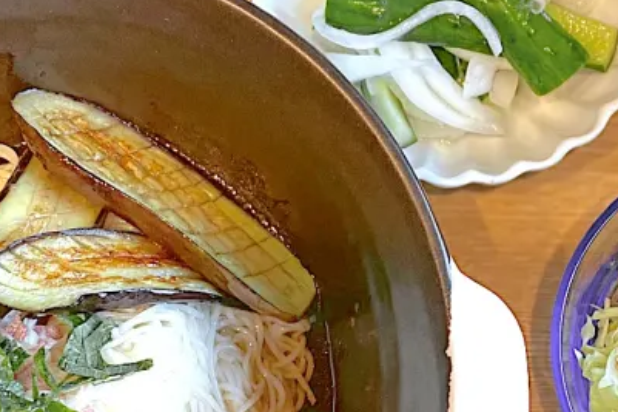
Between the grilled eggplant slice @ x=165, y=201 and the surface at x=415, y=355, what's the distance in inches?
Roughly 3.0 inches in a straight line.
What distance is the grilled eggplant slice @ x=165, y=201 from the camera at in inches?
15.2 inches.
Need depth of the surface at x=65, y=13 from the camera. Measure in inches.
Estimated at 14.6 inches.
